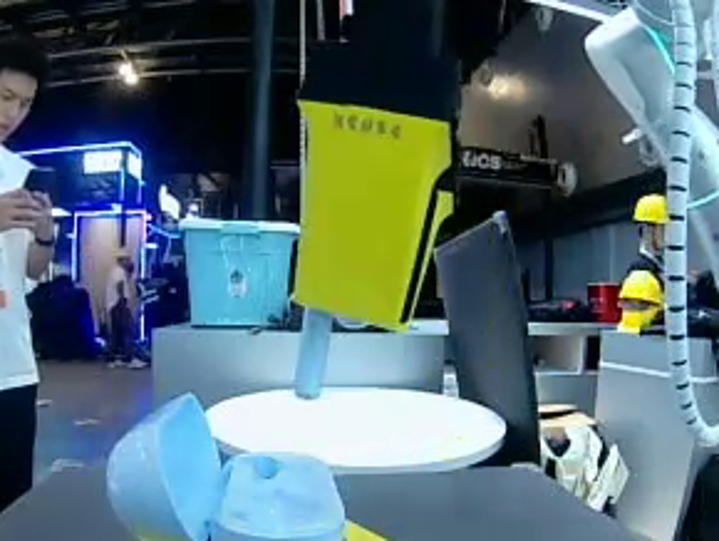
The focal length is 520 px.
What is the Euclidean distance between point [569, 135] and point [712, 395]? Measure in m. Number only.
4.04
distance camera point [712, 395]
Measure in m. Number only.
1.66
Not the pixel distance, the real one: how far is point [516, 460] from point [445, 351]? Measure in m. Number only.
0.56
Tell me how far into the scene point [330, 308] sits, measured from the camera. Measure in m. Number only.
0.10
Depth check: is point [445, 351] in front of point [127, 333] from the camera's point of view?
yes
